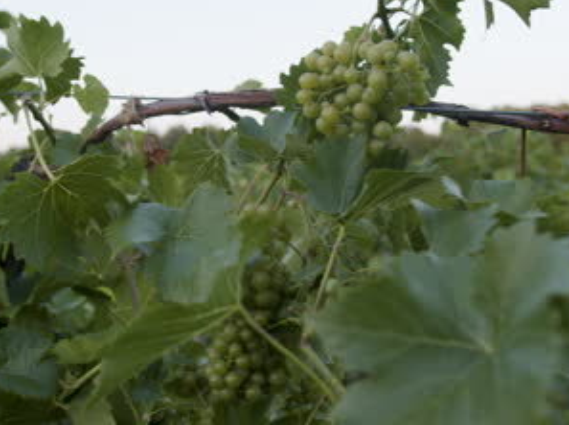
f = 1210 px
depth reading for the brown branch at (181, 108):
52 inches
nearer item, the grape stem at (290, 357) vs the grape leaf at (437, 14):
the grape stem
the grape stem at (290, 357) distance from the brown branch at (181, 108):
20 inches
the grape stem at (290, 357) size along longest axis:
4 inches
